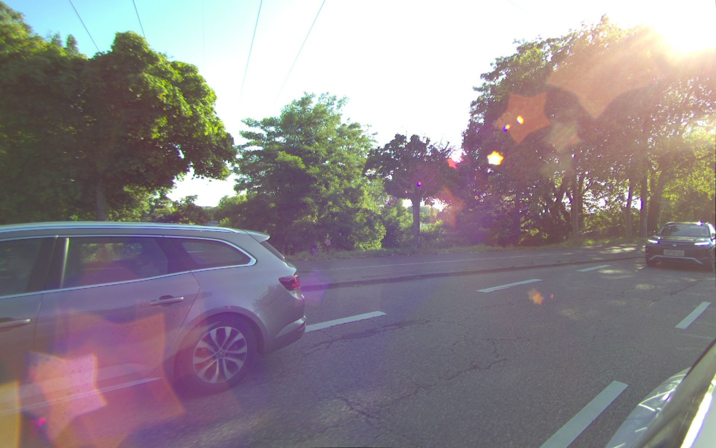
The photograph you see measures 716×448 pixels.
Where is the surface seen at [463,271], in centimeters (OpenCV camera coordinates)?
(315, 143, 1059)

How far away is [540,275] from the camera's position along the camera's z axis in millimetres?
10358

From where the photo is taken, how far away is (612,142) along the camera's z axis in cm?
1756

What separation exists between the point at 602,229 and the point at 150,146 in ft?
146

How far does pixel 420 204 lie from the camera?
1465 cm

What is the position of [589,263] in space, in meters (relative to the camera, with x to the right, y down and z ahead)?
(8.41, 1.51, 13.20)

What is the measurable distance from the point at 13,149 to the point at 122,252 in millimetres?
8427

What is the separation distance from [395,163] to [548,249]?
7785mm

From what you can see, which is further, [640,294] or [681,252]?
[681,252]

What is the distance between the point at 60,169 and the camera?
28.0 feet

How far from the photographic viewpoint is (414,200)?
1467cm

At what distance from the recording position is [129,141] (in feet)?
31.6

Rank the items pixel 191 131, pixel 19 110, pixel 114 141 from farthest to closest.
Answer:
1. pixel 191 131
2. pixel 114 141
3. pixel 19 110

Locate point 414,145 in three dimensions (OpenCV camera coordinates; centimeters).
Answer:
(274, -317, 1642)

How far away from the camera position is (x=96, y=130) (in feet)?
27.9

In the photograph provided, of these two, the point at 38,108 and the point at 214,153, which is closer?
the point at 38,108

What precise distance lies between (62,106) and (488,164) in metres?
35.9

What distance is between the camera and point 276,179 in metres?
27.6

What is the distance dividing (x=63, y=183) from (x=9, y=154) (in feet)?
4.02

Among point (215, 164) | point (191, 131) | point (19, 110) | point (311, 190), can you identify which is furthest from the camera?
point (311, 190)

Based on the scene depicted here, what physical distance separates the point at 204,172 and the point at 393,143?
8093 mm

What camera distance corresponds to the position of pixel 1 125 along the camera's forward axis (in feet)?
25.7
